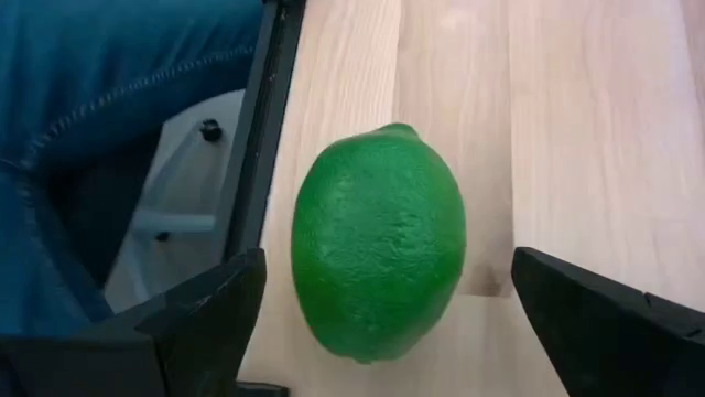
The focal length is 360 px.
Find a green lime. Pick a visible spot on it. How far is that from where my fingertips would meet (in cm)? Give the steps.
Where the fingertips would meet: at (388, 261), depth: about 10.9 cm
Green lime: at (378, 233), depth: about 8.6 cm
Ahead = object depth - fingertip depth = 8.6 - 10.9 = -2.3 cm
Right of the fingertips: about -0.5 cm
Down from the fingertips: about -1.1 cm
Distance = sqrt(ahead^2 + right^2 + down^2) = sqrt((-2.3)^2 + (-0.5)^2 + (-1.1)^2) = 2.6 cm
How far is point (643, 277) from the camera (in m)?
0.118
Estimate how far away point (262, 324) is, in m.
0.126
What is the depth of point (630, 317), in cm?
6.6
